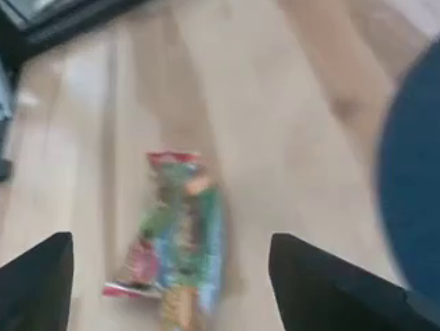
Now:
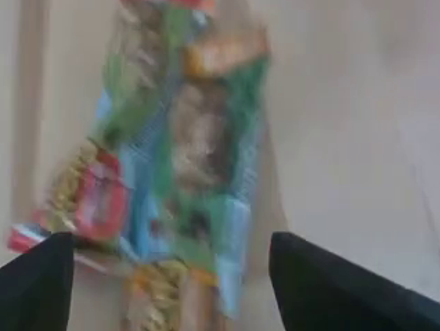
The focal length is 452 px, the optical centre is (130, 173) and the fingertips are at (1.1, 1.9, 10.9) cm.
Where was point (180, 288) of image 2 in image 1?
[180, 296]
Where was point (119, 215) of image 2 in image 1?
[154, 270]
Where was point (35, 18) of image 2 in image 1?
[109, 181]
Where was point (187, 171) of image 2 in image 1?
[182, 243]
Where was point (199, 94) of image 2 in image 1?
[187, 206]
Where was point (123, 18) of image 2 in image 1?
[150, 175]
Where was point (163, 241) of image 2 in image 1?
[173, 277]
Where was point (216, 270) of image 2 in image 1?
[199, 288]
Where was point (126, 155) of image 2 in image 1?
[156, 242]
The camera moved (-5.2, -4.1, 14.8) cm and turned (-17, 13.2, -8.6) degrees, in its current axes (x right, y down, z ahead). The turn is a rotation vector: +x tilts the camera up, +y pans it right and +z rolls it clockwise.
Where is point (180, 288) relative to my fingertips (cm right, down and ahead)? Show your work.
In image 1: (180, 296)
Lens distortion: small
Without the rotation = (180, 296) rotated by (17, -13.2, 8.6) degrees = (67, 157)
Parallax in y = 157 - 288 = -131 px
Pixels from centre = 157 - 173 = -16 px
Depth = (focal length × move down - pixels from centre × move ahead) / parallax = (452 × (-4.1) - (-16) × 14.8) / (-131) = (-1853.2 - (-236.8)) / (-131) = -1616.4 / (-131) = 12.3 cm
Right of the camera = (x - centre x) × depth / focal length = (180 - 130) × 12.3 / 452 = 1.4 cm
Down from the camera = (y - centre y) × depth / focal length = (288 - 173) × 12.3 / 452 = 3.1 cm
Offset = (right, down, depth) - fingertips = (1.4, 3.1, 12.3) - (1.1, 1.9, 10.9) = (0.3, 1.2, 1.4) cm
Would the fingertips close on that exact spot? maybe
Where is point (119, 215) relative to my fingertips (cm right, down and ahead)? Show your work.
In image 1: (154, 270)
Lens distortion: small
Without the rotation = (154, 270) rotated by (17, -13.2, 8.6) degrees = (44, 129)
Parallax in y = 129 - 215 = -86 px
Pixels from centre = 129 - 173 = -44 px
Depth = (focal length × move down - pixels from centre × move ahead) / parallax = (452 × (-4.1) - (-44) × 14.8) / (-86) = (-1853.2 - (-651.2)) / (-86) = -1202 / (-86) = 14.0 cm
Right of the camera = (x - centre x) × depth / focal length = (119 - 130) × 14.0 / 452 = -0.3 cm
Down from the camera = (y - centre y) × depth / focal length = (215 - 173) × 14.0 / 452 = 1.3 cm
Offset = (right, down, depth) - fingertips = (-0.3, 1.3, 14.0) - (1.1, 1.9, 10.9) = (-1.4, -0.6, 3.1) cm
Would the fingertips close on that exact spot? no
